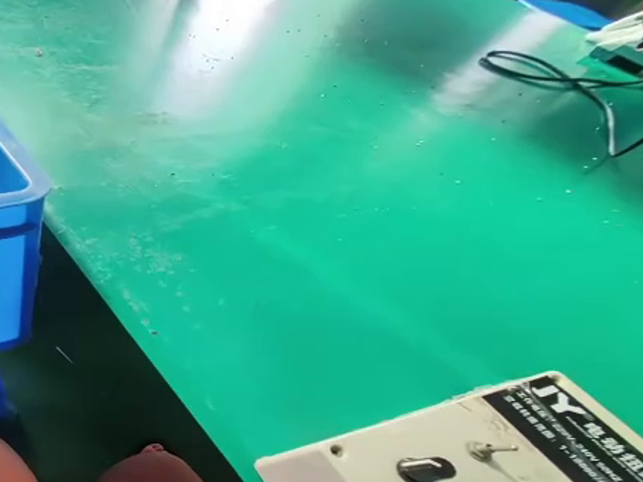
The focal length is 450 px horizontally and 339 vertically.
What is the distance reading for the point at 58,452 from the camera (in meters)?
0.75

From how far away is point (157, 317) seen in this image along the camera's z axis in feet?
0.92

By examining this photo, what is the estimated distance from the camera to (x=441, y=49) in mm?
945

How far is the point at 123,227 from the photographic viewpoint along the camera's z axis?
0.34m

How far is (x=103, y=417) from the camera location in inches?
34.01

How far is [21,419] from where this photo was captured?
0.73 metres

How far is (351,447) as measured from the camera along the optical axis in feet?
0.67

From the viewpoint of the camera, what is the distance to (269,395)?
26.9 cm

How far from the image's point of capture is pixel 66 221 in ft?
1.05
